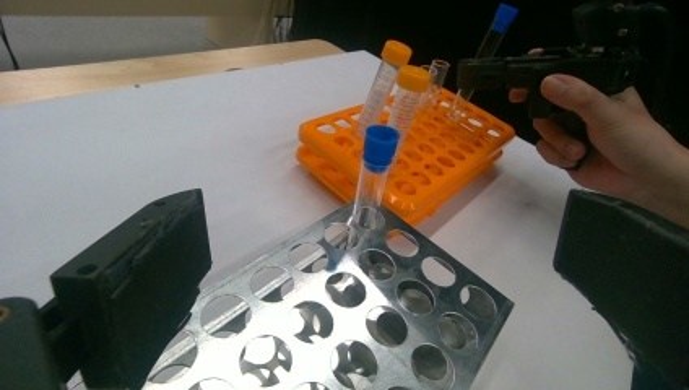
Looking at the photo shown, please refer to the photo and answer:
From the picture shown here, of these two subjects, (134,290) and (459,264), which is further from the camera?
(459,264)

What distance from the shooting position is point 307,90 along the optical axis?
18.13 inches

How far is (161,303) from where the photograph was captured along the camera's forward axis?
0.224 ft

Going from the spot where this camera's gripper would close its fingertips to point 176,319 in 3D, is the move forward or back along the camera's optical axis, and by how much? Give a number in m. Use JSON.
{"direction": "back", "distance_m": 0.039}

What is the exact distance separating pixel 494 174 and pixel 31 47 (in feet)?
6.565

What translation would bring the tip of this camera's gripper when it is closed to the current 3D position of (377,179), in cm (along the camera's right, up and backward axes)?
(0.7, 1.4, -6.3)

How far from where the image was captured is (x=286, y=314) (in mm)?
142

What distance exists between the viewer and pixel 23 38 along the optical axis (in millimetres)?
1576

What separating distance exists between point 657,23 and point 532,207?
0.189 m

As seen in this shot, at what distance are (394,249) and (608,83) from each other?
0.234m

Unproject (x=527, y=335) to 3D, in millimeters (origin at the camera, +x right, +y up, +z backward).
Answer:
(134, -103, -254)

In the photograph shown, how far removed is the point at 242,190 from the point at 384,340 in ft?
0.623

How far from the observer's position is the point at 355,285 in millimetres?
161

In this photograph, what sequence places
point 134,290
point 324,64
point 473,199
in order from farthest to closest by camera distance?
point 324,64, point 473,199, point 134,290

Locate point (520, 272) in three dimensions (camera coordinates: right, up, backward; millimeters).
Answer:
(154, -68, -302)

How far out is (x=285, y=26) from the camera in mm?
1738

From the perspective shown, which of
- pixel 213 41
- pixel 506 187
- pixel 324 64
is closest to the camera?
pixel 506 187

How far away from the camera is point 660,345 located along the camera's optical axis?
0.065m

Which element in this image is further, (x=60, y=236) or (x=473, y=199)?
(x=473, y=199)

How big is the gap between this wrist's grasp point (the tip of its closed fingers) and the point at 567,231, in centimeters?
5.2

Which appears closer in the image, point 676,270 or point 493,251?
point 676,270

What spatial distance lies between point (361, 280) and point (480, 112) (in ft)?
1.088

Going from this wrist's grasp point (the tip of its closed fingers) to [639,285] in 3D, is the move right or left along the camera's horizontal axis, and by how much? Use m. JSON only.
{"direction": "right", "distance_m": 0.048}

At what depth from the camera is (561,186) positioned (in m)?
0.435

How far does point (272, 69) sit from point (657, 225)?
0.477m

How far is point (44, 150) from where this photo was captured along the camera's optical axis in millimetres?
272

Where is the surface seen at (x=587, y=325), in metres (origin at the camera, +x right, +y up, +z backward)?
(0.193, -0.104, -0.275)
